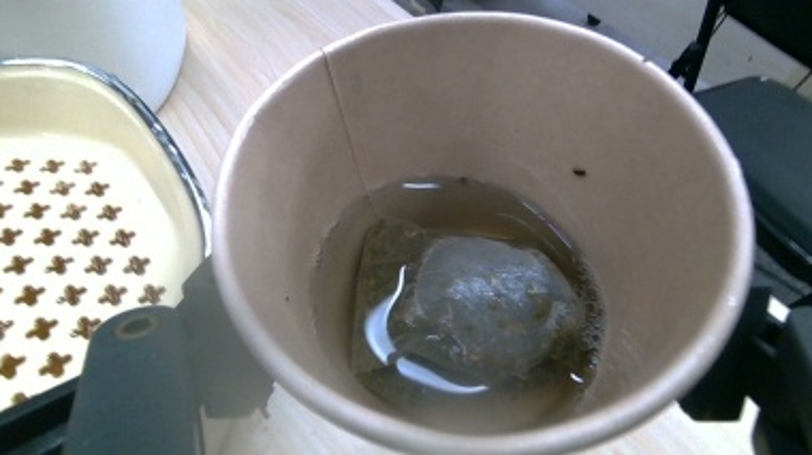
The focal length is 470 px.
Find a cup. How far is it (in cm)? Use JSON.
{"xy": [503, 99], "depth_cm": 10.6}
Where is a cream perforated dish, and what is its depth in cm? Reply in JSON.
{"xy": [84, 218], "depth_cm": 15.5}
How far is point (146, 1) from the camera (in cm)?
28.8
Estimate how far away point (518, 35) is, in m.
0.09
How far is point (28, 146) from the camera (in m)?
0.17
